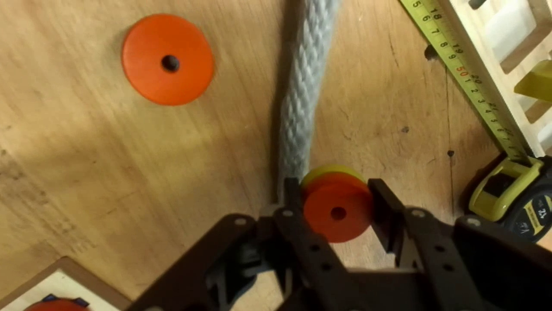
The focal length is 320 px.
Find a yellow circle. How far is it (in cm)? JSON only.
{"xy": [332, 168], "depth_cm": 15.8}
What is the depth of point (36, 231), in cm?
16.5
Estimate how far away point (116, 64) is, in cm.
14.4
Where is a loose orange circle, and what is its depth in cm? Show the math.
Location: (168, 88)
Opposite edges: (121, 59), (214, 59)
Apparent size = 214 - 121 = 93 px
Actual size ≈ 3.6 cm
Distance = focal length × actual size / apparent size = 320 × 3.6 / 93 = 12.4 cm
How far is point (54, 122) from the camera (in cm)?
14.7
